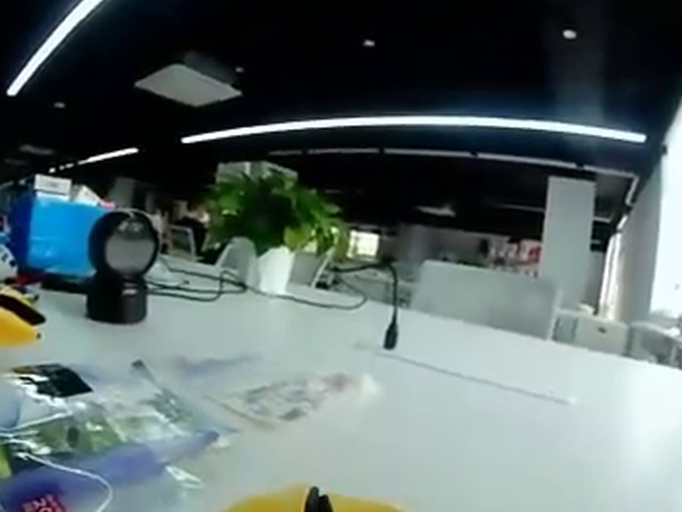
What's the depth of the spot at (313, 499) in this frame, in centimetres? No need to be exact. The depth is 10 centimetres.
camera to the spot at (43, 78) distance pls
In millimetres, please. 3828 millimetres from the camera.
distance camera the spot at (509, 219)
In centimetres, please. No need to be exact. Its depth is about 516 centimetres.
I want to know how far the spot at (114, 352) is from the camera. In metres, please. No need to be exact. It's 0.33 metres away.
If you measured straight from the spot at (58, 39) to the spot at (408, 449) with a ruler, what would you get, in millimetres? Roughly 4327 millimetres in a straight line.
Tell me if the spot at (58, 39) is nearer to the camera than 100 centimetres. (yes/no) No
